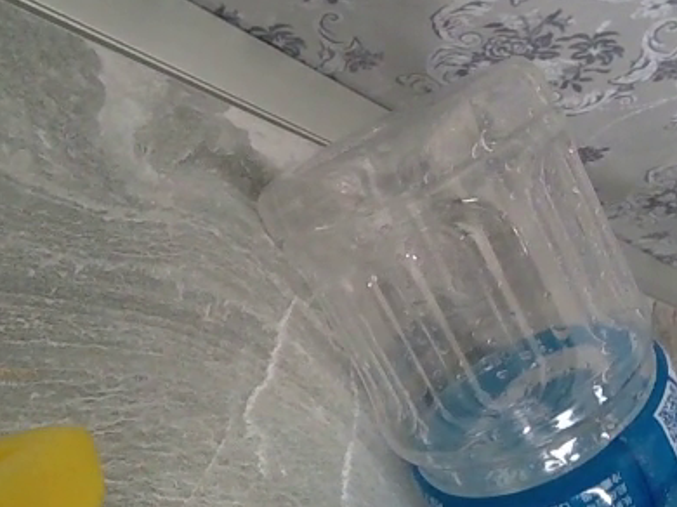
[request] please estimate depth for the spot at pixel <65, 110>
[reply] Around 0.133 m
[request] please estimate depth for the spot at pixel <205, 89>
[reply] Around 0.156 m
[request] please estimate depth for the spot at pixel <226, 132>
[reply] Around 0.155 m
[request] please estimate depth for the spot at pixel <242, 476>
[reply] Around 0.143 m
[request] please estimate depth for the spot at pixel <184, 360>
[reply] Around 0.139 m
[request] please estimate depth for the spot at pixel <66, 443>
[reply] Around 0.094 m
